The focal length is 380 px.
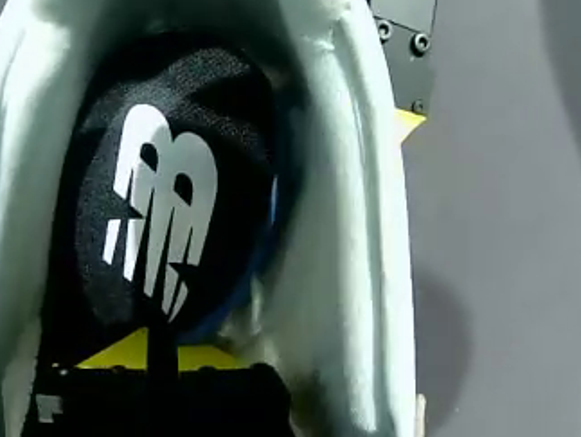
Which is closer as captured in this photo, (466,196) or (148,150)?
(148,150)

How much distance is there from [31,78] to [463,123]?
0.561 feet

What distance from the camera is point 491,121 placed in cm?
16.8

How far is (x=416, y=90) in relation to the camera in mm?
92

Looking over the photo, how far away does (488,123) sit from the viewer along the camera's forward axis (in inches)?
6.60

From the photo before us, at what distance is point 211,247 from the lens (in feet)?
0.332

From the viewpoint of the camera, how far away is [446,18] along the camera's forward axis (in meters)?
0.165

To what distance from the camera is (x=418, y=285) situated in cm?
15.7

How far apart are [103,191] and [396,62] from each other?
84 millimetres

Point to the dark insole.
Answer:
(159, 195)

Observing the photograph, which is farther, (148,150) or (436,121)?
(436,121)

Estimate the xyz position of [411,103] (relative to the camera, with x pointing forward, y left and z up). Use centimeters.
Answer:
(9.2, -3.3, 2.8)

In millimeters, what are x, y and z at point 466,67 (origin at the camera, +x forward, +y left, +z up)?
(166, -93, 70)

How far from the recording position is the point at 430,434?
6.30 inches

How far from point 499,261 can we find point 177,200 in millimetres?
154

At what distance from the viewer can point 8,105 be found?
50 millimetres
